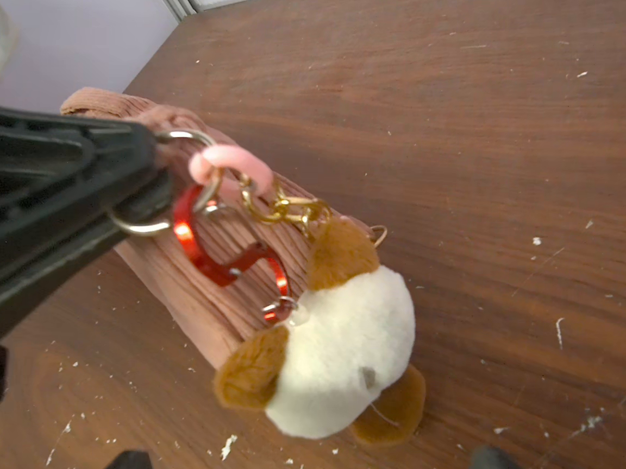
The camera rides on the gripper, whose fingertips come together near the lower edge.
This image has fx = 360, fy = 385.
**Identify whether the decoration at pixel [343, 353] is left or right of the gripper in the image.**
Right.

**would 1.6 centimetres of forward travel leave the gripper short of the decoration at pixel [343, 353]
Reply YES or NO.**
YES.

